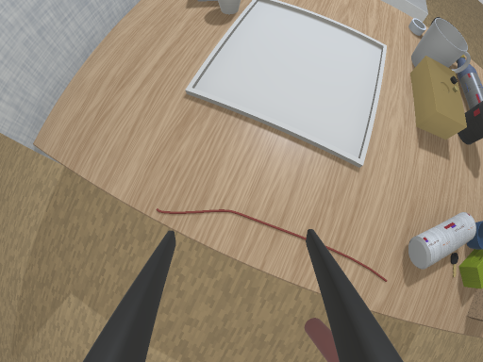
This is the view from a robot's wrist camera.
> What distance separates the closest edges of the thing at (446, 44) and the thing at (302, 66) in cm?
7.0
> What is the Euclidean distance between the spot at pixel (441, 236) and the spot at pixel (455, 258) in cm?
10.7
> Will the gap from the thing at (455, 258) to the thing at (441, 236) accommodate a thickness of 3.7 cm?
No
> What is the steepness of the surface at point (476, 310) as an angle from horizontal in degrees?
90
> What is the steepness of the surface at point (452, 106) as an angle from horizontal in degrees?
0
